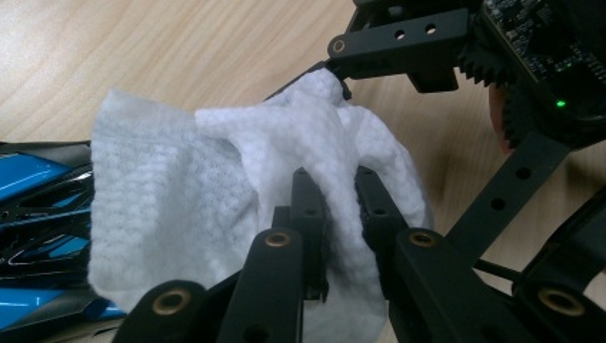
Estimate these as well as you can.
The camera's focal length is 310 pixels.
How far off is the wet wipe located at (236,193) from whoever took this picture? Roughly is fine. 4 inches
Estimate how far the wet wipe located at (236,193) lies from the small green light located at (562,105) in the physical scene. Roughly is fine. 4 inches
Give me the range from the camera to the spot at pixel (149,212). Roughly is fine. 3 inches
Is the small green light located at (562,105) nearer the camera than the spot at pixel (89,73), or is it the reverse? the small green light located at (562,105)
